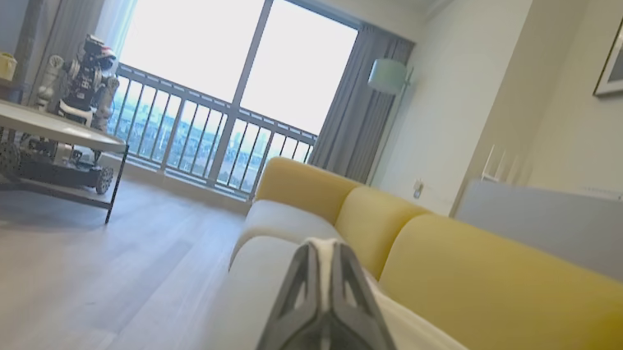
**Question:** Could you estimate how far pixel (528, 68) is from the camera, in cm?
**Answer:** Its depth is about 173.5 centimeters.

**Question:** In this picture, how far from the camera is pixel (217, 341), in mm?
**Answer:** I'd say 721 millimeters.

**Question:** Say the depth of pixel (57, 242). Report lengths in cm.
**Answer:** About 159.1 centimeters from the camera.

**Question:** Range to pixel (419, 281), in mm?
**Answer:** Close to 1219 millimeters.

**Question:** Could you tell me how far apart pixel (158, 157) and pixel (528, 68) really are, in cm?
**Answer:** The distance is about 255.7 centimeters.

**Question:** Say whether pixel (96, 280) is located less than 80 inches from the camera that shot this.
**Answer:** yes

